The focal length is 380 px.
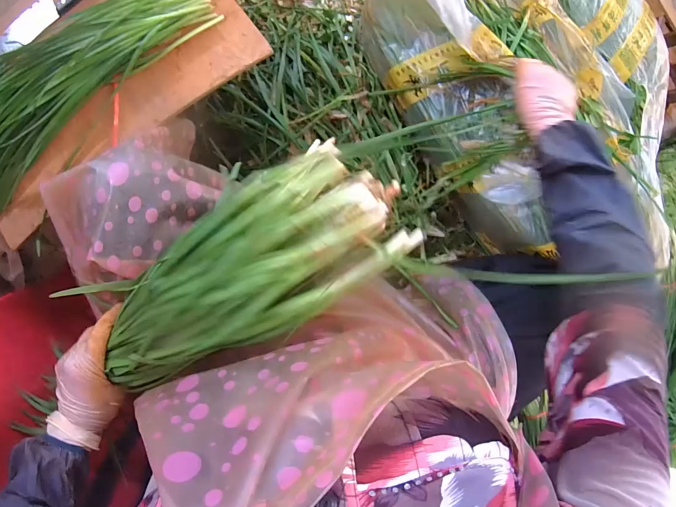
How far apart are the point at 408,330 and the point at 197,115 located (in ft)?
1.743

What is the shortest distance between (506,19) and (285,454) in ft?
1.928

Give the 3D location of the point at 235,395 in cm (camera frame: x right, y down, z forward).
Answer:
(-6.8, 9.7, 23.4)

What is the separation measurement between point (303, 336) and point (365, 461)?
199mm

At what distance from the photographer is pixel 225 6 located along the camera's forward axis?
1.286ft

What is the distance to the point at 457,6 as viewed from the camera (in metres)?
0.364

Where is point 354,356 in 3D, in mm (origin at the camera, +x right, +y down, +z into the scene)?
(13, 75, 268)

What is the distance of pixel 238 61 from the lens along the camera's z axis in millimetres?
405

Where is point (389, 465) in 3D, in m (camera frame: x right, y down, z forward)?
(0.032, 0.117, 0.184)

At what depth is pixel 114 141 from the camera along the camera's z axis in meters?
0.386

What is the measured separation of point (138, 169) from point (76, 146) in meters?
0.173

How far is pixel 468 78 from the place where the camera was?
45.2 centimetres

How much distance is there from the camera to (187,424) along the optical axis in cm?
20.9

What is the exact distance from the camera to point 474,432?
203mm

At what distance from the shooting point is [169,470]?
16.9 centimetres

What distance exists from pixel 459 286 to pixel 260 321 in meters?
0.330

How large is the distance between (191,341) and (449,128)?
1.353ft

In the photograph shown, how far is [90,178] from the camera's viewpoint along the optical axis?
0.297m
